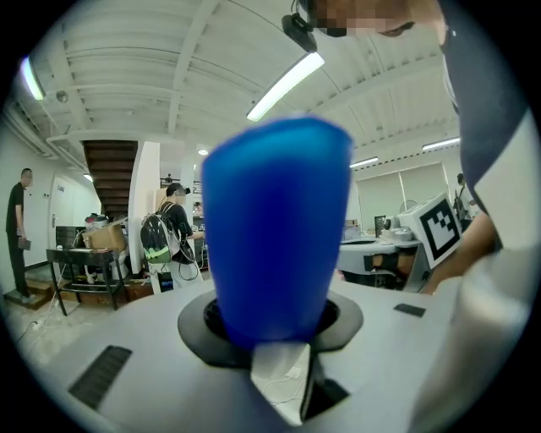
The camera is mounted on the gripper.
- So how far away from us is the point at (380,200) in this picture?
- around 3.54 m
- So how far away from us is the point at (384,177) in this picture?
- around 3.40 m
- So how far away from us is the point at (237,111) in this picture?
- around 1.65 m
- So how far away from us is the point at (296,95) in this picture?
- around 1.39 m
